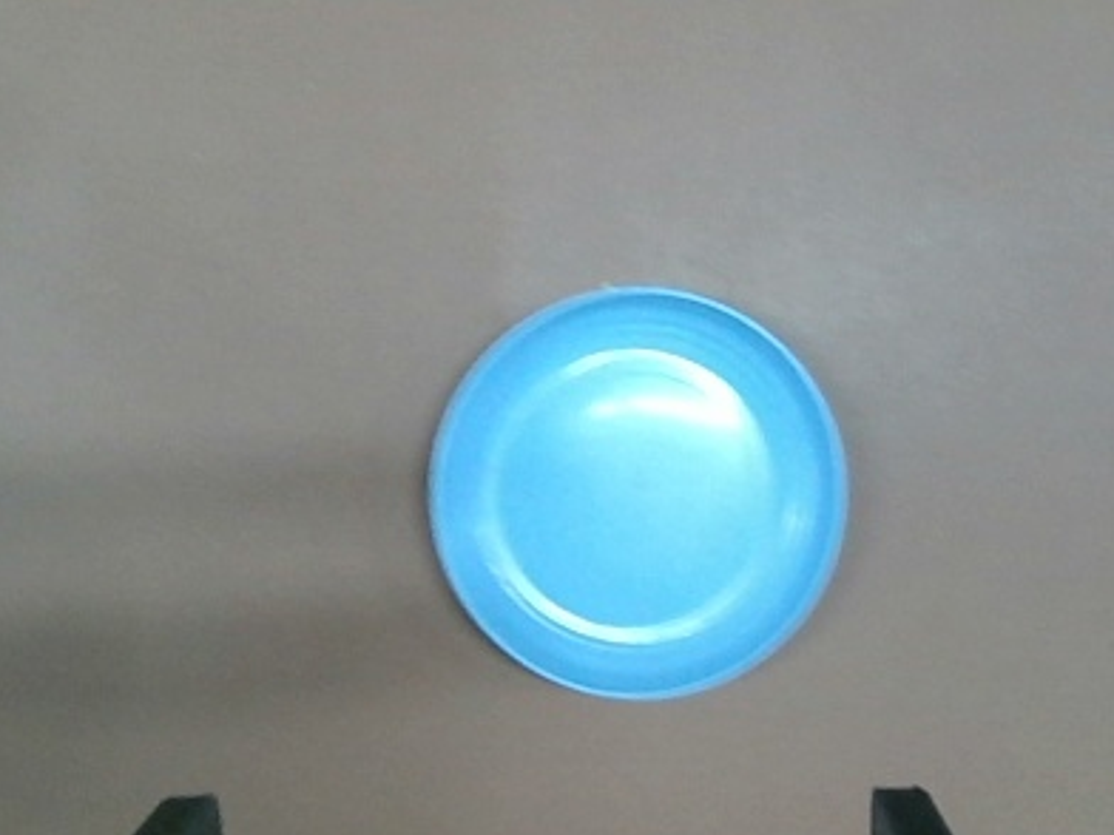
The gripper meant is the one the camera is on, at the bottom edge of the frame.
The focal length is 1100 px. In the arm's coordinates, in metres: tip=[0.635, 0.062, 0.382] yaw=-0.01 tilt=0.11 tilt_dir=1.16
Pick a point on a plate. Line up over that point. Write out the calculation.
Plate: at (635, 461)
Where the gripper would land: (560, 520)
Error right in the image ≈ 0.037 m
Error up in the image ≈ 0.027 m
Image right, in the arm's axes = (cos(yaw), sin(yaw)) = (cos(-0.01), sin(-0.01)) = (1.000, -0.010)
Image up, in the arm's axes = (-sin(yaw), cos(yaw)) = (0.010, 1.000)
Move = error right × image right + error up × image up = 0.037 × (1.000, -0.010) + 0.027 × (0.010, 1.000) = (0.037, 0.027) m
Target = tip + move = (0.635, 0.062) + (0.037, 0.027) = (0.672, 0.089) m
Distance to move = √(0.037² + 0.027²) = 0.046 m
Lined up before the move (within 0.02 m)? 0.046 ≥ 0.02, so no
